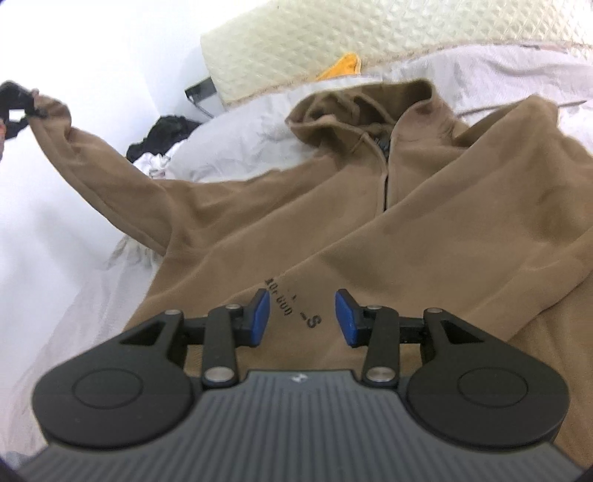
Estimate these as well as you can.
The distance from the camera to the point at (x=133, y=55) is 42.4 inches.
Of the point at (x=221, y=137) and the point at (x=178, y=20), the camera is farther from the point at (x=178, y=20).
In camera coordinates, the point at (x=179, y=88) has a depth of 46.0 inches.
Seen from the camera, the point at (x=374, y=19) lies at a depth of 28.9 inches.
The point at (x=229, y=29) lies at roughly 34.4 inches from the camera.
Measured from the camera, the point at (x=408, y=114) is 16.0 inches away.
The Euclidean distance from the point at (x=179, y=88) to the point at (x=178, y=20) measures 14.6 inches.
